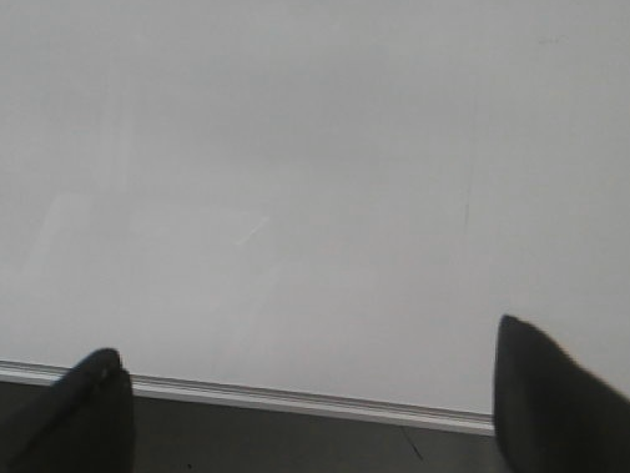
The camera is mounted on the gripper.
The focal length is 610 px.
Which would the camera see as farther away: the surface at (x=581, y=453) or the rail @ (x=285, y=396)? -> rail @ (x=285, y=396)
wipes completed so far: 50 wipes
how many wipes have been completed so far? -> 50 wipes have been completed so far.
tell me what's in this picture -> a big plain whitish panel with a pale trim along its bottom edge, a dark area underneath, and dark blurry gripper fingers at the lower corners.
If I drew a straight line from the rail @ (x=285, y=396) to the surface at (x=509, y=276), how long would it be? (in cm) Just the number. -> 17.1
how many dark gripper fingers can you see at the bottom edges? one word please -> two
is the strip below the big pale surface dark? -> yes, the area below it is dark.
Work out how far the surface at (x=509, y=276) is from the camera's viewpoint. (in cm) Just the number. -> 35.7
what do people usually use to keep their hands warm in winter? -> gloves or mittens
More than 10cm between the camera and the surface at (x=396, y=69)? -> yes
